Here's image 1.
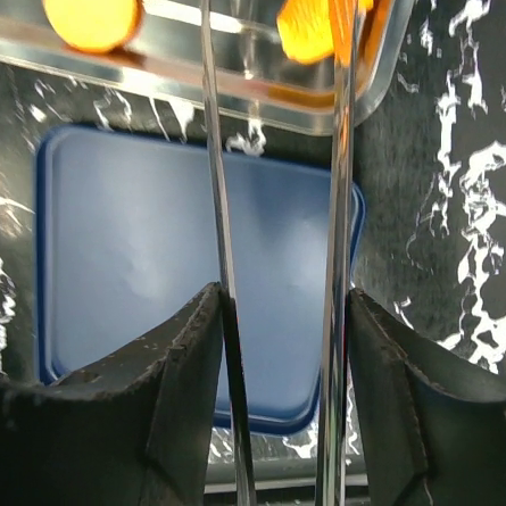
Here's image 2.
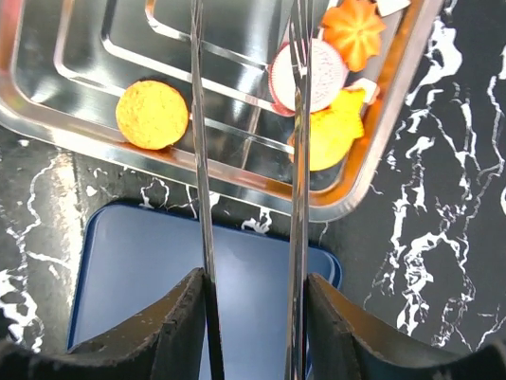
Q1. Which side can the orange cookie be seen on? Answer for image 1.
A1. left

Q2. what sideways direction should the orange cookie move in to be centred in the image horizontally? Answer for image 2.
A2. right

